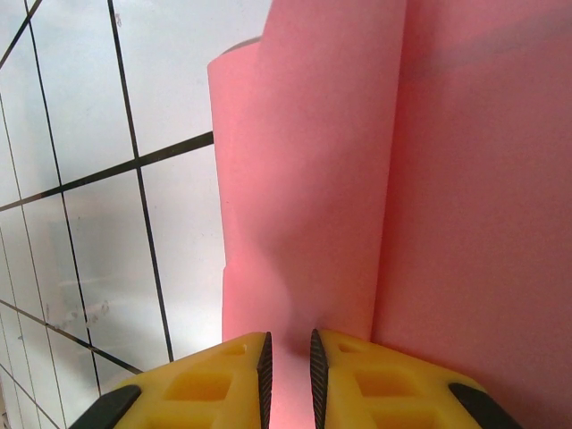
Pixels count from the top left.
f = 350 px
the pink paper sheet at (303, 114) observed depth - 3.2 inches
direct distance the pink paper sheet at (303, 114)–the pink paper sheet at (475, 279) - 2.0 inches
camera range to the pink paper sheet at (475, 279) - 2.6 inches
